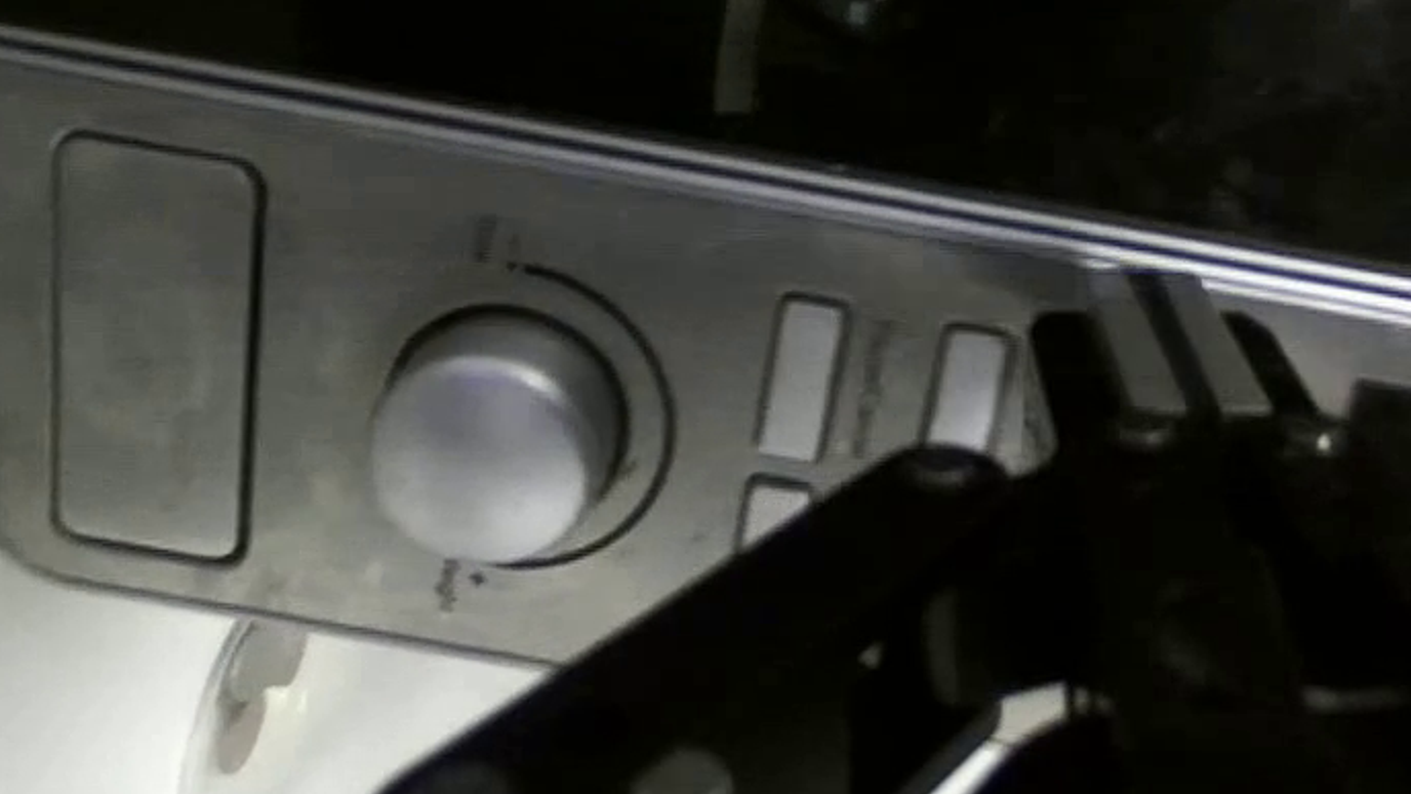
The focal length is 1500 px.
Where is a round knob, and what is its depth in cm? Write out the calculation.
Position in the image: (503, 411)
Edge pixels: (429, 549), (558, 327)
Apparent size = √((558 − 429)² + (549 − 327)²) = 257 px
True size ≈ 3.4 cm
Distance from the camera = focal length × true size / apparent size = 1500 × 3.4 / 257 = 19.8 cm
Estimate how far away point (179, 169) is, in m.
0.201
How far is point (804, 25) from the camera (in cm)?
18.8
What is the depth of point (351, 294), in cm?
20.3
